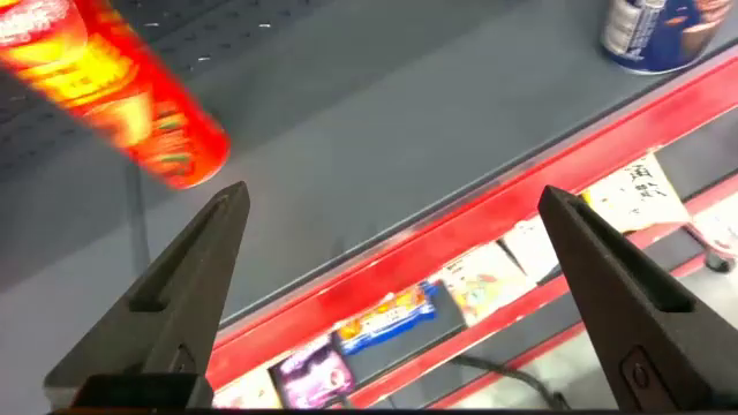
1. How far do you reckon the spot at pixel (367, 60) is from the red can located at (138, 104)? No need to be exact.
approximately 20 cm
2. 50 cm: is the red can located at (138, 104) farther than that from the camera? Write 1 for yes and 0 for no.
0
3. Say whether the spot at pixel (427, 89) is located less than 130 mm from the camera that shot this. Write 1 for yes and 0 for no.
0
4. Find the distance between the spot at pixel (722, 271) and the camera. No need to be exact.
approximately 99 cm
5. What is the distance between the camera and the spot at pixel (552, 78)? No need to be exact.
approximately 29 cm
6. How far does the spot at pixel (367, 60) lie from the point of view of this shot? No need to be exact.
approximately 36 cm
